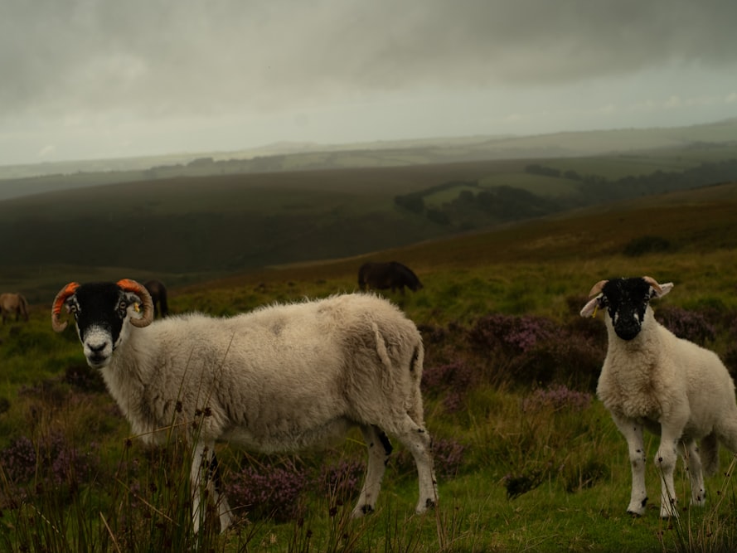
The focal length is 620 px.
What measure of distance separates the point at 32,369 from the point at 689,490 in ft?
39.3

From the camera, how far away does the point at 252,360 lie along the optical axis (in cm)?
594

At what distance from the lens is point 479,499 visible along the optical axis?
5.66 m

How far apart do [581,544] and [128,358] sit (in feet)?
13.9

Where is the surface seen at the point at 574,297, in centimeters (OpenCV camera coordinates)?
(486, 49, 1454)

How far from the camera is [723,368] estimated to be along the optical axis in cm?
610

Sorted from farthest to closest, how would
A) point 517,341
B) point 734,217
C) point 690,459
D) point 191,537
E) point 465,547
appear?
point 734,217 → point 517,341 → point 690,459 → point 465,547 → point 191,537

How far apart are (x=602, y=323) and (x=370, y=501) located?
7.23 metres

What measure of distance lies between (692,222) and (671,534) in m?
40.6

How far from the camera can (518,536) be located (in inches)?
185

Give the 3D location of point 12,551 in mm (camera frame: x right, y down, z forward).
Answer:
(-1795, 1391, 3194)

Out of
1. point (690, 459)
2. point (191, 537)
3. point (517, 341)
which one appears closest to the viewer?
point (191, 537)

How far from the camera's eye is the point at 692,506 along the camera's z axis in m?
5.41

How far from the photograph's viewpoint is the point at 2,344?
14883 mm

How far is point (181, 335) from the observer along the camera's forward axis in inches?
247

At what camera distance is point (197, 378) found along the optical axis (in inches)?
233

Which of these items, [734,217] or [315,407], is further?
[734,217]

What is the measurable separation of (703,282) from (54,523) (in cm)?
1680

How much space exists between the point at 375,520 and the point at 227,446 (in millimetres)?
2593

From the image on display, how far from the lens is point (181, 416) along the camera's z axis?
17.4 feet

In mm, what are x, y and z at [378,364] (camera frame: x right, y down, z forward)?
(102, 890, 6281)

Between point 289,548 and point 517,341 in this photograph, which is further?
point 517,341

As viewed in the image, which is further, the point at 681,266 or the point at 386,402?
the point at 681,266
